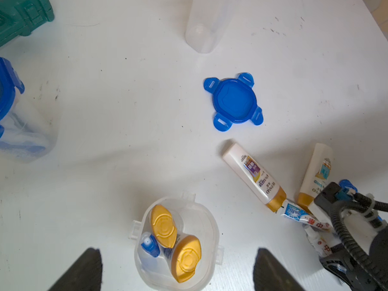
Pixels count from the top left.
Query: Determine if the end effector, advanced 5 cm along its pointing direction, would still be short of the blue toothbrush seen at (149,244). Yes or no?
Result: yes
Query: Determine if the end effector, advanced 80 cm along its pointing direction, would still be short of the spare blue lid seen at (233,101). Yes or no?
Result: no
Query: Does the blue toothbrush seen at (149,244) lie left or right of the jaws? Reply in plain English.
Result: With the gripper as reference, the blue toothbrush seen at (149,244) sits to the left.
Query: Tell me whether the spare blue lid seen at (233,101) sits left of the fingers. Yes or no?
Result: no
